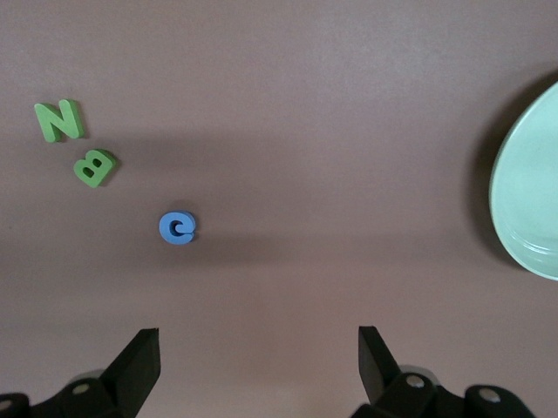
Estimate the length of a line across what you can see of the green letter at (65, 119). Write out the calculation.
True size: about 3.3 cm
Edges: (40, 123), (79, 117)
Apparent size = sqrt((79 - 40)^2 + (123 - 117)^2) = 39 px
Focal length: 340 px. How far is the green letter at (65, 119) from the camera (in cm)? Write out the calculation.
Depth = focal length * true size / apparent size = 340 * 3.3 / 39 = 28.8 cm
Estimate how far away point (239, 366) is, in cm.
36.1
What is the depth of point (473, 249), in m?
0.329
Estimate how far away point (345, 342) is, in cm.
35.7
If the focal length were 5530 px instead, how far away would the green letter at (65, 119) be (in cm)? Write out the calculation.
Depth = focal length * true size / apparent size = 5530 * 3.3 / 39 = 467.9 cm
